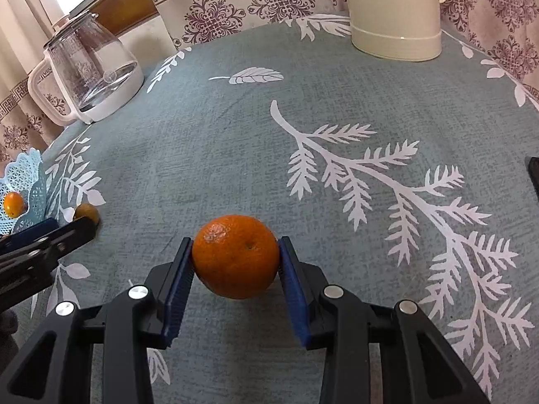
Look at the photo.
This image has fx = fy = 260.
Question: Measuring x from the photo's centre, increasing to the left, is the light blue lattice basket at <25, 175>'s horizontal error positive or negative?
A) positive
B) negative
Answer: A

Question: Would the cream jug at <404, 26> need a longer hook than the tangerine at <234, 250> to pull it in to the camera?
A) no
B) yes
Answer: B

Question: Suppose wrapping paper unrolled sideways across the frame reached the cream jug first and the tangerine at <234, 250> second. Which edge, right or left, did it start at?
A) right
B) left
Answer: A

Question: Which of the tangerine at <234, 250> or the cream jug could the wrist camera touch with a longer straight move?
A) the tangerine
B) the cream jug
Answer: B

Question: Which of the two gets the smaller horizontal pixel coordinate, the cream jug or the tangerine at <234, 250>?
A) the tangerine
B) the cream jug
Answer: A

